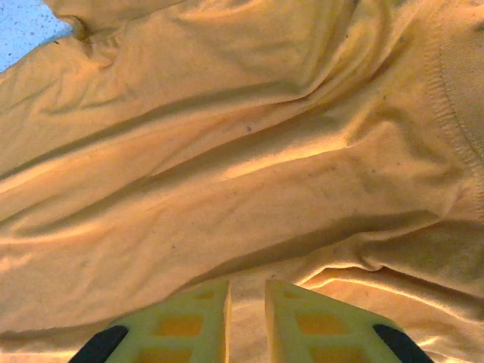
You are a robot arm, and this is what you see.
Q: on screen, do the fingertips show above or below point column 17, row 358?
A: above
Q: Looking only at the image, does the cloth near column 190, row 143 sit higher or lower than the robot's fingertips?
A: higher
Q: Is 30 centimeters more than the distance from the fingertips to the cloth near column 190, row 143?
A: yes
